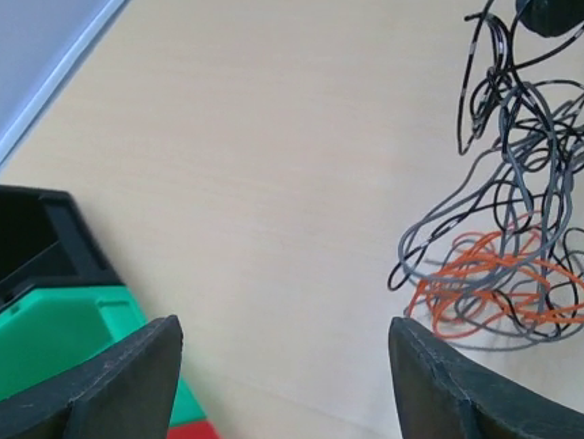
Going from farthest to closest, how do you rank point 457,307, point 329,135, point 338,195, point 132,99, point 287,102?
point 132,99, point 287,102, point 329,135, point 338,195, point 457,307

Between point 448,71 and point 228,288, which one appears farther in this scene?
point 448,71

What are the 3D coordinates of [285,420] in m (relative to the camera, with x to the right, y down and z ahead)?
(-0.004, 0.128, 0.328)

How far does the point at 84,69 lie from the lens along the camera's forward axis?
601mm

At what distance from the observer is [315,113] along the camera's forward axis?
1.557 feet

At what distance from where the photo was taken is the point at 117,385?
0.326 feet

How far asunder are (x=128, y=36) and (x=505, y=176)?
444mm

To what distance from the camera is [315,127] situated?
46.5 cm

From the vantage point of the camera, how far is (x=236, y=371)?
0.355m

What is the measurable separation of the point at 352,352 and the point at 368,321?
24mm

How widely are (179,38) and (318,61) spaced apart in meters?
0.171

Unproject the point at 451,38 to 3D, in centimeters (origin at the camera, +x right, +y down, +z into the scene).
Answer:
(14.2, -16.0, 48.4)

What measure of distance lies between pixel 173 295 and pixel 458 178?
232mm

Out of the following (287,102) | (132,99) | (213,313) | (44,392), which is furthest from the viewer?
(132,99)

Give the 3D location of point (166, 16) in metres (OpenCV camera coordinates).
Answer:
(-0.140, -0.225, 0.619)

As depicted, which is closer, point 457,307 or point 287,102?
point 457,307

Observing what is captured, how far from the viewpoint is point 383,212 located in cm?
39.8

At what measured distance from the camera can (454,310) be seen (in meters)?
0.340

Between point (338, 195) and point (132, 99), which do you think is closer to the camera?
point (338, 195)

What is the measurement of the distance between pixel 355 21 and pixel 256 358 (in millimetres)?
345

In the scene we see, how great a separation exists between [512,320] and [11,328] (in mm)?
315

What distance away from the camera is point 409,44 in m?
0.494

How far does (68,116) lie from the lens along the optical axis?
22.10 inches
